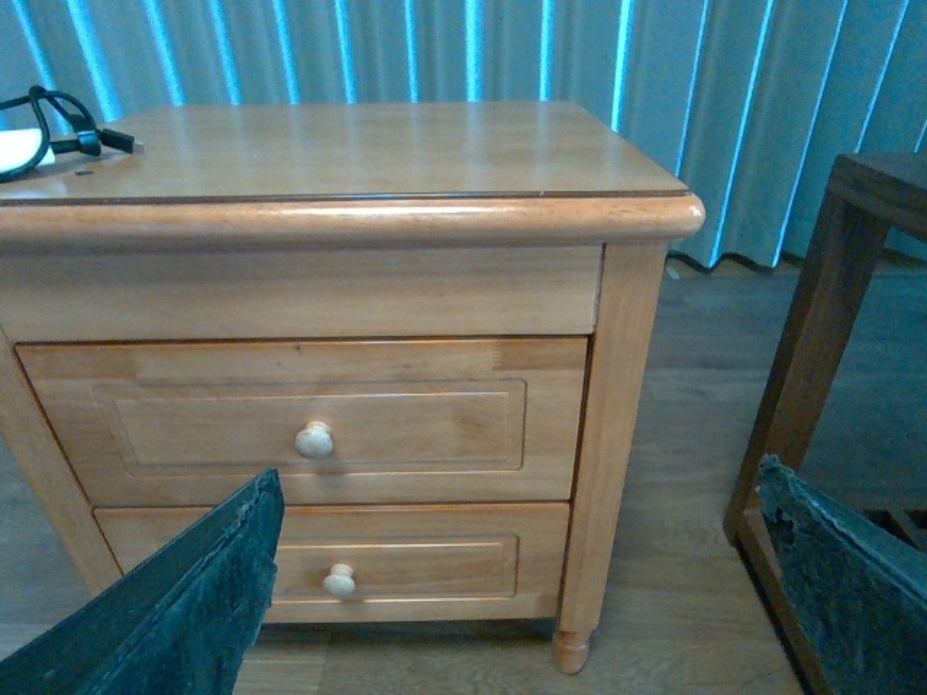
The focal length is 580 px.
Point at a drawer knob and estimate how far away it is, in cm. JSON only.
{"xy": [313, 442], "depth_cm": 38.6}
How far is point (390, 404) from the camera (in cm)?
39.3
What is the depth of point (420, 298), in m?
0.349
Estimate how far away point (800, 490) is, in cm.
8.9
